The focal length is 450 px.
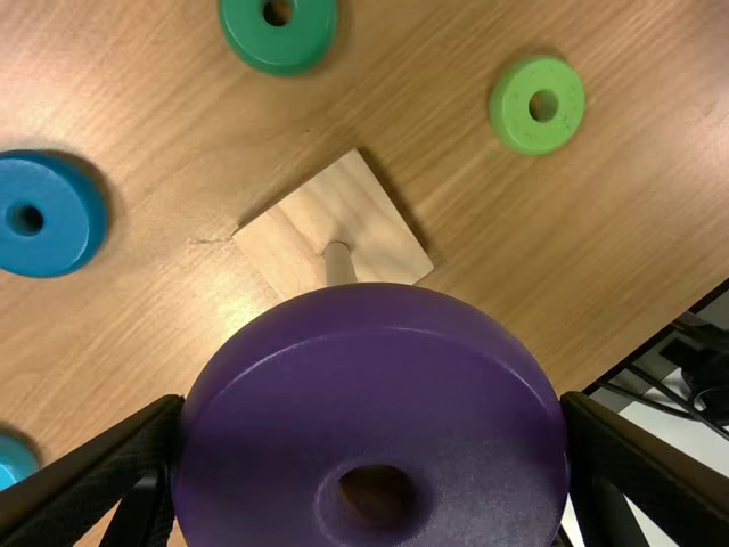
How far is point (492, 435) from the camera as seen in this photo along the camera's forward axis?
0.076 m

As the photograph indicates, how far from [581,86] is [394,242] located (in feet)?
0.439

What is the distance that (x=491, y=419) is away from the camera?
2.94 inches

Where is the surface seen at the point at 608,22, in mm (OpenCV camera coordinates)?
(139, -144, 254)

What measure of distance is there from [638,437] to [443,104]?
22.4cm

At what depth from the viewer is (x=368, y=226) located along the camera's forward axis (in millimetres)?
256

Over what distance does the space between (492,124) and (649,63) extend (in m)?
0.104

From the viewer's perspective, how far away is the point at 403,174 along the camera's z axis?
26.4cm

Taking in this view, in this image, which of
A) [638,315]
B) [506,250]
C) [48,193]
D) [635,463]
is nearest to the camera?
[635,463]

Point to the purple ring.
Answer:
(375, 375)

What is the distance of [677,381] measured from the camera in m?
0.340

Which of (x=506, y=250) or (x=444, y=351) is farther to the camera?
(x=506, y=250)

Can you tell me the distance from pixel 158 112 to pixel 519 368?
0.775 ft

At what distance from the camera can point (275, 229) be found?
24.7cm

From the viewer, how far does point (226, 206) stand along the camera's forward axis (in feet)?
0.841

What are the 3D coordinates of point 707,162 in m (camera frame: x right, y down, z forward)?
(0.221, -0.071, 0.287)

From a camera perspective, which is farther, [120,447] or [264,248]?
[264,248]

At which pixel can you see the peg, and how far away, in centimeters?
(338, 264), 21.2 centimeters

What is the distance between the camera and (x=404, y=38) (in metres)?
0.243
